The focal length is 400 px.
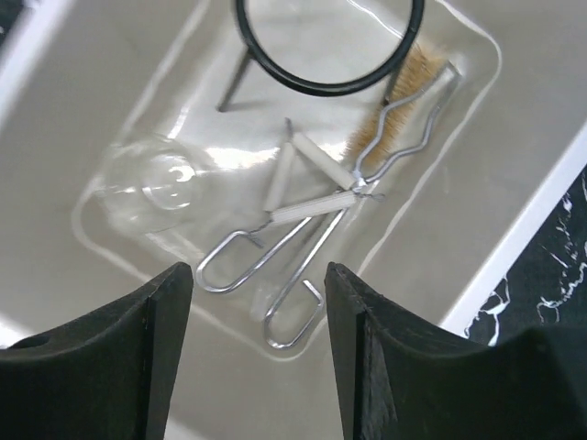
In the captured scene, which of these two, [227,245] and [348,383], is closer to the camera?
[348,383]

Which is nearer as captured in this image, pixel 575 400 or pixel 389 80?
pixel 575 400

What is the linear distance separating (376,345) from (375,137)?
0.747 feet

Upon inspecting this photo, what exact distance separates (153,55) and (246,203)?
11.8cm

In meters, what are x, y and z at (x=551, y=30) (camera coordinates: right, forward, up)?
(0.136, 0.215, 0.100)

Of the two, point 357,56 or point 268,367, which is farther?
point 357,56

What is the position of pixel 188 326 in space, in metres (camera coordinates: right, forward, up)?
(-0.067, 0.249, -0.068)

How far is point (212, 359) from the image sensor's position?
23.3cm

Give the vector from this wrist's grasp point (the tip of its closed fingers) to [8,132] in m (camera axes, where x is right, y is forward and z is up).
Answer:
(-0.102, 0.007, 0.055)

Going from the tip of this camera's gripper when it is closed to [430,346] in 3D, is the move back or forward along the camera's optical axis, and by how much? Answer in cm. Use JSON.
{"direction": "back", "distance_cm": 7.9}

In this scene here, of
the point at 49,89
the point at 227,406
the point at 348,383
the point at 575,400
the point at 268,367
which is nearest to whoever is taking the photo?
the point at 575,400

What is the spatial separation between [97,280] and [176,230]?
81 millimetres

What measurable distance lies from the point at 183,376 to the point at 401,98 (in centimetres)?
23.3

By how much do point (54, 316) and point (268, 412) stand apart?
120mm

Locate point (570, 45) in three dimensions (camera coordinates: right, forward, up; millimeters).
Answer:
(136, 200, 86)

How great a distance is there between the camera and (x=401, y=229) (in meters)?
0.264

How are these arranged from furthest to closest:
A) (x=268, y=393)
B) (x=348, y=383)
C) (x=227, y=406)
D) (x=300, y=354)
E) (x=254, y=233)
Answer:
1. (x=254, y=233)
2. (x=300, y=354)
3. (x=268, y=393)
4. (x=227, y=406)
5. (x=348, y=383)

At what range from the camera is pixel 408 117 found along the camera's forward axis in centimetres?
28.9

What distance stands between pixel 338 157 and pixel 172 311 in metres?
0.205

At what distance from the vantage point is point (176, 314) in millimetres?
125

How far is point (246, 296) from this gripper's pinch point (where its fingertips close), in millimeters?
166

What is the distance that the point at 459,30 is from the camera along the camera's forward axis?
27.0cm

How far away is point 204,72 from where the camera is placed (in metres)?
0.289

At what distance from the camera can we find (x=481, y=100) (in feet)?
0.862

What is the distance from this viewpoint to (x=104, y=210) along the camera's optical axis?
10.96 inches

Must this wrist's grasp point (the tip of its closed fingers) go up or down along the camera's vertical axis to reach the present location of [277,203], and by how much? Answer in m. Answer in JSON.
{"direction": "up", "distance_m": 0.032}

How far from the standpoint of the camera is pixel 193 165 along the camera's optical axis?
0.960ft
